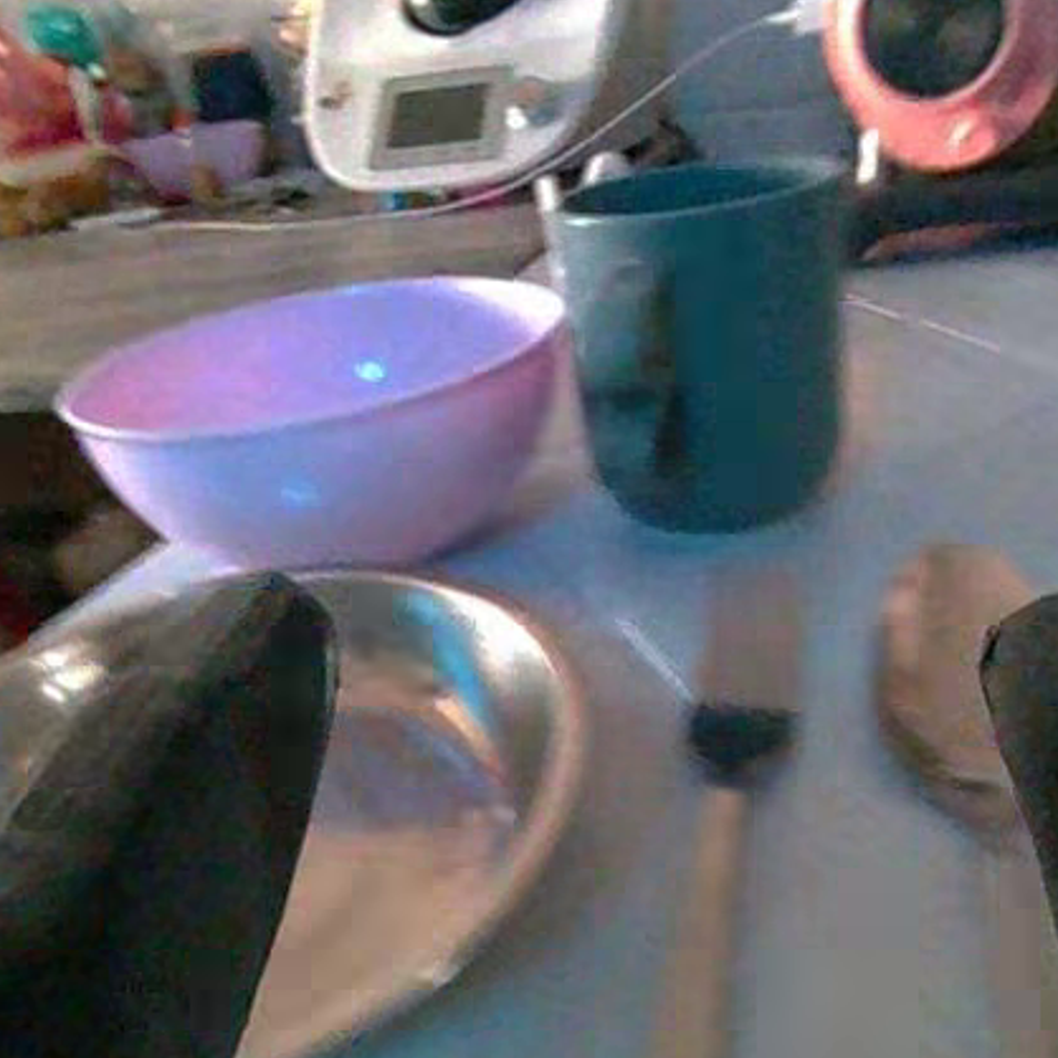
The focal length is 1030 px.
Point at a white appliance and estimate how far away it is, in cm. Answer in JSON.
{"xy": [418, 105], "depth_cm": 81.6}
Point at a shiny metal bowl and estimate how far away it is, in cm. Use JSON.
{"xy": [446, 798], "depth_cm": 19.4}
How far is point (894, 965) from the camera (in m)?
0.153
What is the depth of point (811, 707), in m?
0.207
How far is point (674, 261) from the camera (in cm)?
23.5
